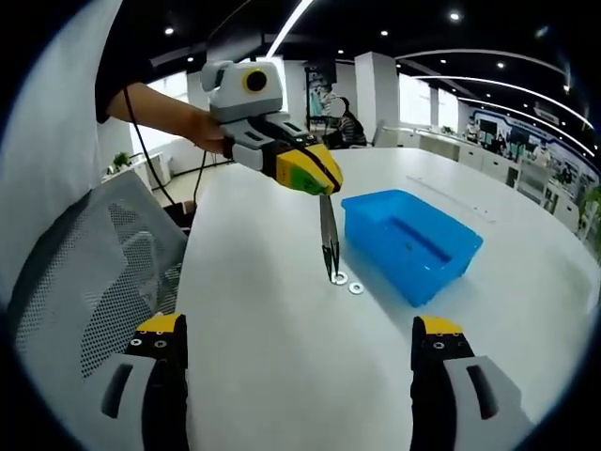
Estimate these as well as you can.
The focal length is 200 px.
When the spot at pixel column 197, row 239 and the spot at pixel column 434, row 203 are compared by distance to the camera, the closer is the spot at pixel column 197, row 239.
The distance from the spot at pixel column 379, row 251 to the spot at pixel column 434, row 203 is 26.9 cm.
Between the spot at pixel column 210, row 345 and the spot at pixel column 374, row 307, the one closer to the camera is the spot at pixel column 210, row 345.
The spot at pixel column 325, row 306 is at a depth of 18.5 cm.
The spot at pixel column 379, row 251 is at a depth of 21.2 cm.
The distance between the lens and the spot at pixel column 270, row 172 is 16.2 cm.
